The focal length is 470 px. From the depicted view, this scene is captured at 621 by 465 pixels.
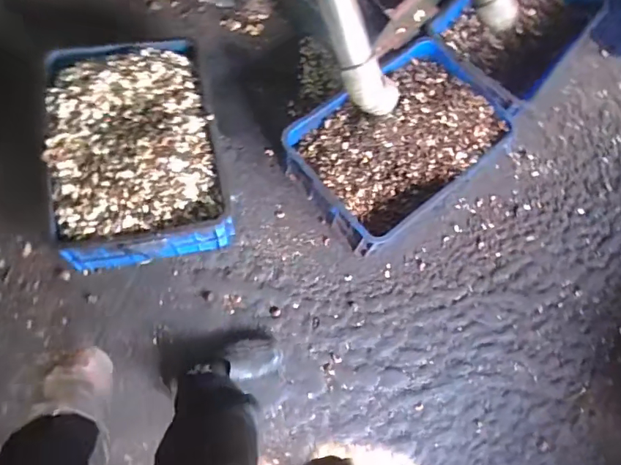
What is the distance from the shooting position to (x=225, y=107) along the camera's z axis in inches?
52.91

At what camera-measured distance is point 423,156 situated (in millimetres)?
1195

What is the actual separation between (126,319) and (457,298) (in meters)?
0.85

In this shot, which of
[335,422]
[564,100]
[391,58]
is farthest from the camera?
[564,100]

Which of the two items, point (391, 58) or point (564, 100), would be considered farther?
point (564, 100)

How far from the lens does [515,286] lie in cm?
126.1

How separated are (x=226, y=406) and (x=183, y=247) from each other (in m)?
0.49

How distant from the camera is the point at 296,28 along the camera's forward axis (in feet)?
4.55

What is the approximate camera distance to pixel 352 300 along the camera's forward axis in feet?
4.08

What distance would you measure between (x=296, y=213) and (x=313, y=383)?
0.45m

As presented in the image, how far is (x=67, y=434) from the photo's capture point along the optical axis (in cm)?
43.1

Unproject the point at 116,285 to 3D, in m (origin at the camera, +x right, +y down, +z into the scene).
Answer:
(-0.481, 0.132, 1.198)

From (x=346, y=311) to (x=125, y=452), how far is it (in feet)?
1.99

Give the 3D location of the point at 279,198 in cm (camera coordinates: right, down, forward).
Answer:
(-8.5, -9.5, 130.9)

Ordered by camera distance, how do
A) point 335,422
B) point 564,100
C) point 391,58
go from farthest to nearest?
point 564,100
point 391,58
point 335,422

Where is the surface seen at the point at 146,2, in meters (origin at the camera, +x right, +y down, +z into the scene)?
(-0.452, -0.637, 1.326)

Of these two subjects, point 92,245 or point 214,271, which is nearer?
point 92,245

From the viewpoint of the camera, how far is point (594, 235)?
1.30m

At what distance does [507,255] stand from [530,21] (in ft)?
2.46

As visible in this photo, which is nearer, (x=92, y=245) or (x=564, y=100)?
(x=92, y=245)

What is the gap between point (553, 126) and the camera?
140.2cm

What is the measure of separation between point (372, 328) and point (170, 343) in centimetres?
50.6

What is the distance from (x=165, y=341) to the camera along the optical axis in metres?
1.16
